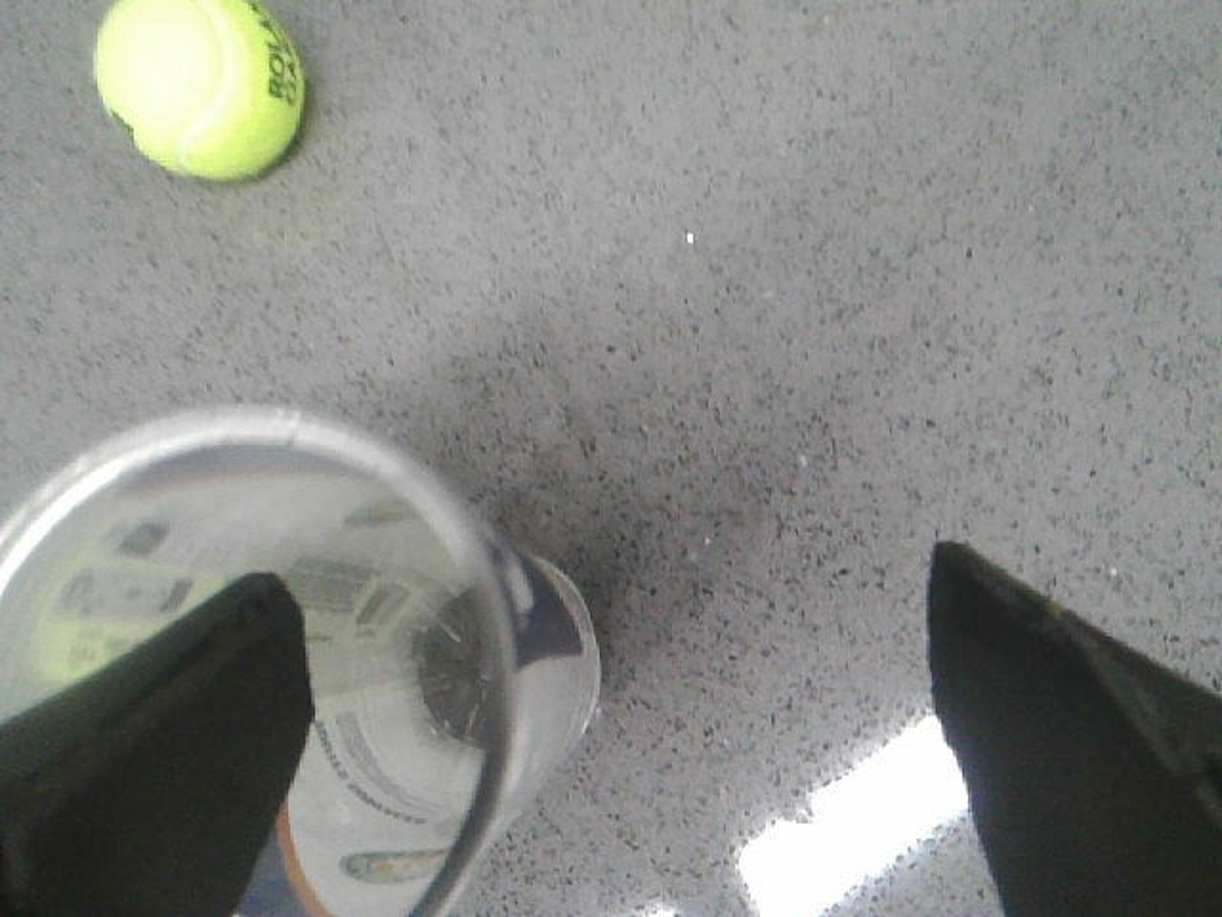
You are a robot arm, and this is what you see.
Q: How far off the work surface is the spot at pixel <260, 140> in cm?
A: 3.1
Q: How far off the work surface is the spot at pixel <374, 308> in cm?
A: 0.0
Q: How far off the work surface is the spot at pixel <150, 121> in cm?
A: 5.0
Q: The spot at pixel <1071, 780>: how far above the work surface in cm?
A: 23.7
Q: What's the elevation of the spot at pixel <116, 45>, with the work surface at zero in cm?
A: 6.3
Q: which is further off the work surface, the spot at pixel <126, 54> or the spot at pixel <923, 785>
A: spot at pixel <126, 54>
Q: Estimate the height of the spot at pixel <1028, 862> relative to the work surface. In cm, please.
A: 22.8
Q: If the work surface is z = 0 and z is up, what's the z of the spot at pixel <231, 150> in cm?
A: 3.4
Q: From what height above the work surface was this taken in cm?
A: 32.6
